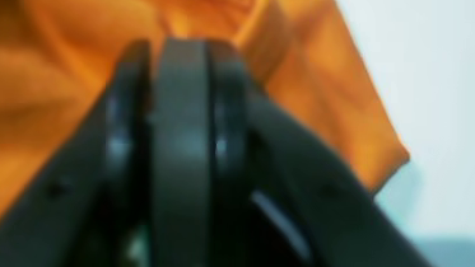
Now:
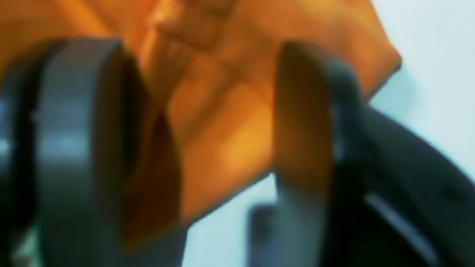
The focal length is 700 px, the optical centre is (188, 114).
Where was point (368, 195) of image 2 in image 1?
on the gripper
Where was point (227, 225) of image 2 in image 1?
out of view
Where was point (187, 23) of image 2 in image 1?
hidden
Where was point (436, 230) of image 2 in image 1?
on the gripper
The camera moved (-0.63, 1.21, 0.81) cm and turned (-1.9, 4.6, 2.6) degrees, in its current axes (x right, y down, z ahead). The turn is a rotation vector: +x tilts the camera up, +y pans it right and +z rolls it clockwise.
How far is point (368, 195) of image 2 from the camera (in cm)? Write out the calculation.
Match in image 1: it moves with the camera, so can't triangulate
Depth by eye ≈ 8.0 cm
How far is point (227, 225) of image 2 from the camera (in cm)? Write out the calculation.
Match in image 1: out of view, so can't triangulate
Depth by eye ≈ 12.6 cm
